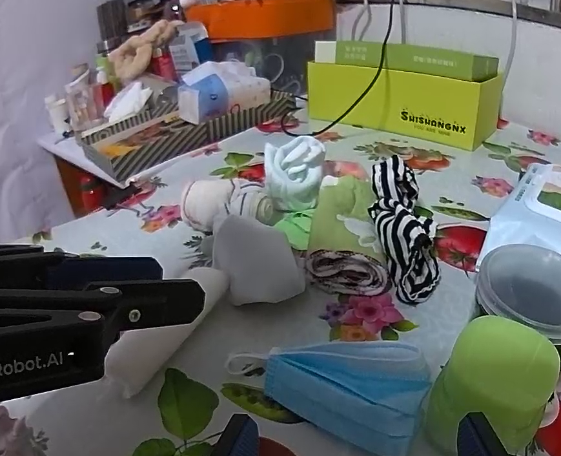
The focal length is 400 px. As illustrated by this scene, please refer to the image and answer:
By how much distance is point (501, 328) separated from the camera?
0.149 metres

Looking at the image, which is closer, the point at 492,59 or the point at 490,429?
the point at 490,429

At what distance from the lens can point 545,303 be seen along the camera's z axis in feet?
0.553

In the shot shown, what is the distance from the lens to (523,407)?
0.116 m

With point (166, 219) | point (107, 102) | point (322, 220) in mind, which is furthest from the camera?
point (107, 102)

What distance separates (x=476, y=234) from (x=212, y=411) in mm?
255

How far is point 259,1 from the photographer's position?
62.4 cm

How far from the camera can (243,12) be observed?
653 millimetres

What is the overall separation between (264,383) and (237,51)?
70.5 cm

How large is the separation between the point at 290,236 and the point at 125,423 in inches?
7.73

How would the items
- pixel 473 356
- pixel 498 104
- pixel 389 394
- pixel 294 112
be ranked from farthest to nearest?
1. pixel 294 112
2. pixel 498 104
3. pixel 389 394
4. pixel 473 356

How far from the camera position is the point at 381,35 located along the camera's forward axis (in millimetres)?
697

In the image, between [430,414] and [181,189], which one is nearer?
[430,414]

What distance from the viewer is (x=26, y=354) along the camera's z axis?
82 millimetres

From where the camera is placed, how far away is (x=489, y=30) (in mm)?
540

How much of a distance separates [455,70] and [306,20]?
35.3 cm

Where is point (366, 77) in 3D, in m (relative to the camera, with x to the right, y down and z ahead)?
(0.111, -0.219, 0.531)

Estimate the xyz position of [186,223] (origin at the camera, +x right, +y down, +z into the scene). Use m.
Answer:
(-0.086, -0.007, 0.359)

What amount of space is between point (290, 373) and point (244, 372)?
0.138 ft

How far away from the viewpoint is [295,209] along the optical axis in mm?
354

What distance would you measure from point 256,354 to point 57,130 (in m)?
0.979

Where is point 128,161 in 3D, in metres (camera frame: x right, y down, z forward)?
(-0.210, -0.099, 0.519)

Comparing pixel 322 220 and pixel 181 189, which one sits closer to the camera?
pixel 322 220
